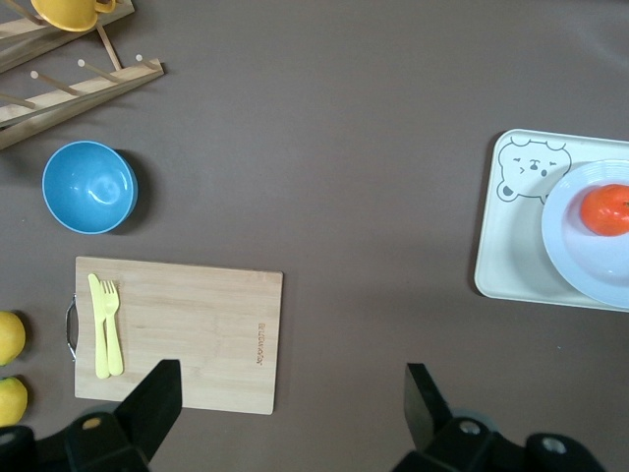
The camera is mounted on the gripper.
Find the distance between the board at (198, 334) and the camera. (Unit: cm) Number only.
61.2
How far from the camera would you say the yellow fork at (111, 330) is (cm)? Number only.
60.8
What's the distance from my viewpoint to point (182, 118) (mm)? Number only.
588
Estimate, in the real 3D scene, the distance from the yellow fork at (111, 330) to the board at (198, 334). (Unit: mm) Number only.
139
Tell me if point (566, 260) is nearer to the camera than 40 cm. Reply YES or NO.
NO.
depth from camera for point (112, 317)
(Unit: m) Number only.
0.606
